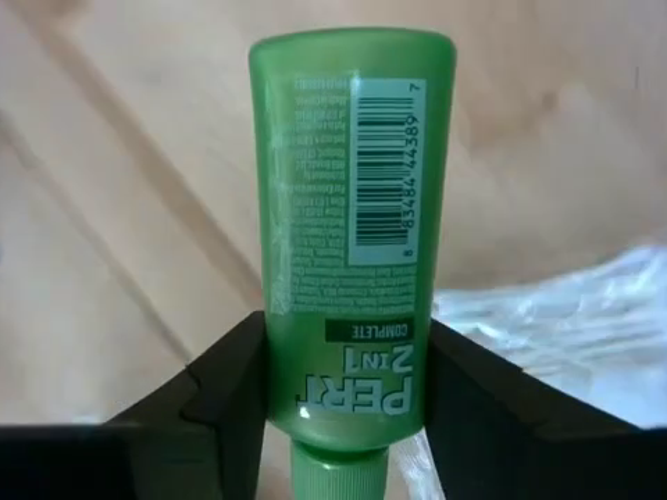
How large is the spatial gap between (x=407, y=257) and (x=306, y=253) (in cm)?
1.7

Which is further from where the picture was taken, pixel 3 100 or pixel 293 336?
pixel 3 100

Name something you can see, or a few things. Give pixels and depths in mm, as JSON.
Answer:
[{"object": "green tube", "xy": [346, 221], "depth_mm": 75}]

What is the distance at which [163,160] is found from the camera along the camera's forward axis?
0.554ft

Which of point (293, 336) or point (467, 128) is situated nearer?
point (293, 336)

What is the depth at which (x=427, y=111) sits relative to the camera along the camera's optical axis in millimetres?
74

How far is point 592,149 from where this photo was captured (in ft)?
0.511

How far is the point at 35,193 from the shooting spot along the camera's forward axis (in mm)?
175

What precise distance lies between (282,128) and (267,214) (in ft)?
0.051

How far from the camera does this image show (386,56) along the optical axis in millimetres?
70

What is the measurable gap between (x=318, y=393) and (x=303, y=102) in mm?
50

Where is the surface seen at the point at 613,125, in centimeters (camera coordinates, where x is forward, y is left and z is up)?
(15.4, -9.1, 4.1)

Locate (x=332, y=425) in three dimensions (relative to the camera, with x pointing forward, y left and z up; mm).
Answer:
(81, 0, -32)

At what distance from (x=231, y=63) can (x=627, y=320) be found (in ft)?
0.544

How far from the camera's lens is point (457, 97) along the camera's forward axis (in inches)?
6.21

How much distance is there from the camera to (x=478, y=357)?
0.274 feet

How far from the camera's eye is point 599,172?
0.512 feet

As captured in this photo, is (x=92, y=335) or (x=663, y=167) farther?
(x=92, y=335)
